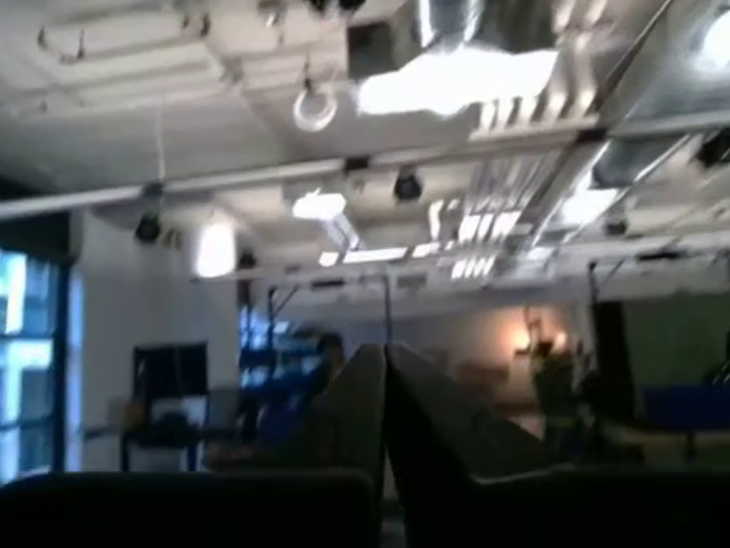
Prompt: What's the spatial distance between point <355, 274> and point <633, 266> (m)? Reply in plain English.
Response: Estimated: 2.67 m.

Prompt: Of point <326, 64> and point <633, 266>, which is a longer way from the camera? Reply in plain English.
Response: That's point <633, 266>.

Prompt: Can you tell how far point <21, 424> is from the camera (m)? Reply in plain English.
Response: Roughly 3.87 m from the viewpoint.

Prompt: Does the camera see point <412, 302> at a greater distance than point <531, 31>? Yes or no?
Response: yes

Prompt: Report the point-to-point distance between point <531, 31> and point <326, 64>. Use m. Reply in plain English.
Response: ~1.07 m

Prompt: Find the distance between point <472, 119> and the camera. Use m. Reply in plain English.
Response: 3.37 m.

